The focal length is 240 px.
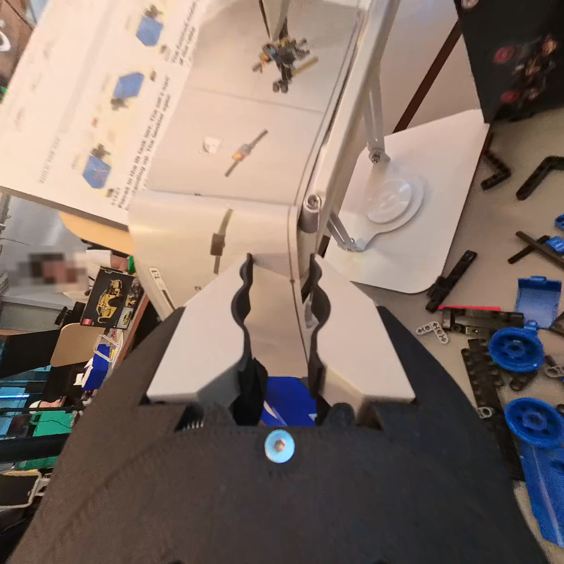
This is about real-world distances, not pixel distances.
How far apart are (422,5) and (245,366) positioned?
0.609 meters

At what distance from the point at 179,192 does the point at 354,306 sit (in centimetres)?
16.0

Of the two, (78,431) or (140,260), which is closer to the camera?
(78,431)

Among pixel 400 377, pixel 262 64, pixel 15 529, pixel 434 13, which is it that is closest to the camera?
pixel 400 377

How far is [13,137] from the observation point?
23.7 cm

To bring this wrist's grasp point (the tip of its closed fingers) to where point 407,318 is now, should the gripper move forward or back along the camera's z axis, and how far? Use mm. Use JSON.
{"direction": "forward", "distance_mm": 117}

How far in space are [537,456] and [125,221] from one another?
0.356m

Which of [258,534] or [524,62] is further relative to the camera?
[524,62]

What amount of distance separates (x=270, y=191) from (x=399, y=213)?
20.2cm

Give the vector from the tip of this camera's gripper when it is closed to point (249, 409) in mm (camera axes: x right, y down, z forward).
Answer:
(-24, 111, 27)

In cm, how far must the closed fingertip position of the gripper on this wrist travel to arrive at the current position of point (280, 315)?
4.5

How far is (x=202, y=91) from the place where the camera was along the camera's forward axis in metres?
0.191

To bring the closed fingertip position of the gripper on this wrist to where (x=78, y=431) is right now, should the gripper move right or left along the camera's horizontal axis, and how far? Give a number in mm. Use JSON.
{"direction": "left", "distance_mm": 48}

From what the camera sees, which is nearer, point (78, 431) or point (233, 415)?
point (78, 431)

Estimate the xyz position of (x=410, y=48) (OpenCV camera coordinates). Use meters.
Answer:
(0.204, -0.370, 0.375)

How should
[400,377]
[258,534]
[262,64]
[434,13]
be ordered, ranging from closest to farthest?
[258,534]
[400,377]
[262,64]
[434,13]

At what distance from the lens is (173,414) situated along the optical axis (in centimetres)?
5.8

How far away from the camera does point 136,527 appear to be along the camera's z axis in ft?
0.129

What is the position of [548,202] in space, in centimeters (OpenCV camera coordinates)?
(23.5, -7.0, 20.8)

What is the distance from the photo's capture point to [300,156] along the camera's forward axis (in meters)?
0.173

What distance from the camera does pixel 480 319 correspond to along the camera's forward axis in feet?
0.705

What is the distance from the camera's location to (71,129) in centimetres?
21.0

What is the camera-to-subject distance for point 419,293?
0.266m

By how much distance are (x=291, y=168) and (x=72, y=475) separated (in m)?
0.181

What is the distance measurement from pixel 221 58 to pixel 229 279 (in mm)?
201

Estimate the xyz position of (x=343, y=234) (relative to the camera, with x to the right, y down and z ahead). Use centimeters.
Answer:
(7.2, -5.5, 27.6)

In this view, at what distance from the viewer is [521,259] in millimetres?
211
